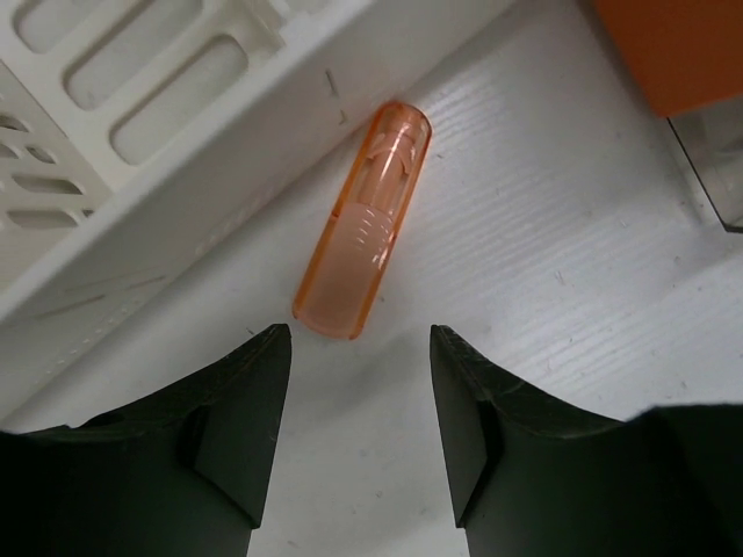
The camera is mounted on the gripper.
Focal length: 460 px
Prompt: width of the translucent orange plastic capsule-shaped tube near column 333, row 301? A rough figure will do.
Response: 24 millimetres

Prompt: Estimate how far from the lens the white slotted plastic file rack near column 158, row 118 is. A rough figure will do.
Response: 160 millimetres

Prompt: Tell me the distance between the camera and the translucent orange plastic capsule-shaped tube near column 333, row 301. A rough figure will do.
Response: 157 millimetres

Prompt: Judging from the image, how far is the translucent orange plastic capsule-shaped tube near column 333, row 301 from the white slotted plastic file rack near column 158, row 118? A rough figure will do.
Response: 90 millimetres

